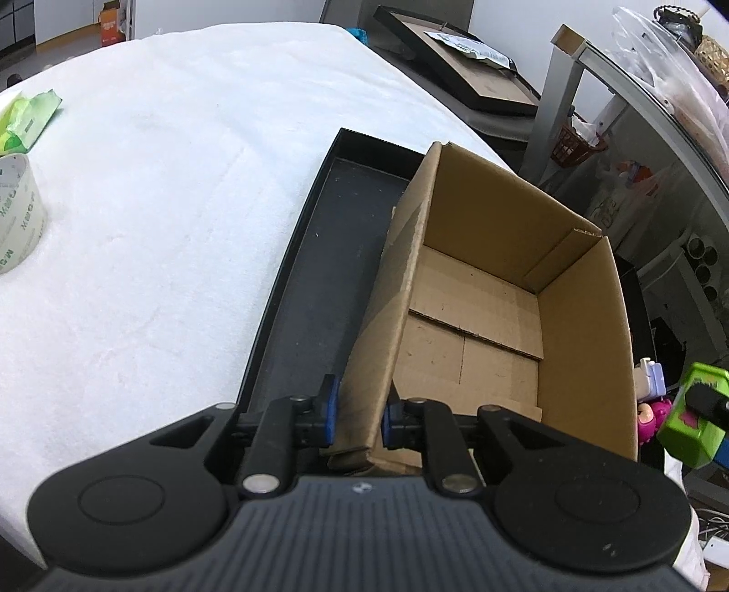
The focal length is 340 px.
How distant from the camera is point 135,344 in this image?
0.575 feet

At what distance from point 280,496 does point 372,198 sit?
278 millimetres

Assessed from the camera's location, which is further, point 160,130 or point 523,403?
point 160,130

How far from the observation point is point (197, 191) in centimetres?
24.4

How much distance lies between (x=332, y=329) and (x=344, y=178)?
15.5 cm

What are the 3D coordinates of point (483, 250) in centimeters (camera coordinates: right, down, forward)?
(9.7, -4.2, 25.3)

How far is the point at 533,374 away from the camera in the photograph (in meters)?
0.24

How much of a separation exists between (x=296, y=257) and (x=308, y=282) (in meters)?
0.02

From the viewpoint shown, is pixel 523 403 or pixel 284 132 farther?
pixel 284 132

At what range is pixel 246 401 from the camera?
0.18 m

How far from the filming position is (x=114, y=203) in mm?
215

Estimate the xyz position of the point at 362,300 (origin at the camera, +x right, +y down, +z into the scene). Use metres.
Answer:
(0.002, -0.002, 0.244)

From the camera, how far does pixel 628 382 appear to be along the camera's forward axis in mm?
150

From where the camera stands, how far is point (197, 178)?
0.823 feet

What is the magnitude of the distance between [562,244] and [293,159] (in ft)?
0.81

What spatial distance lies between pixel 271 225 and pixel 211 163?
0.306 ft

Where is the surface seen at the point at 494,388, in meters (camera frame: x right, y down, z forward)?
(0.095, 0.060, 0.221)

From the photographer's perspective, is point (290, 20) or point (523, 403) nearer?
point (523, 403)

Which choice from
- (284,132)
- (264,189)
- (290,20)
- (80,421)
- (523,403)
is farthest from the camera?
(290,20)

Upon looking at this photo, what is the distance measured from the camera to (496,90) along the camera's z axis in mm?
648

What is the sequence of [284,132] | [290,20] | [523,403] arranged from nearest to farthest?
[523,403]
[284,132]
[290,20]

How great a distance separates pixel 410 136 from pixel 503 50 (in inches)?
29.53

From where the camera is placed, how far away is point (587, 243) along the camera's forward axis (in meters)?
0.22
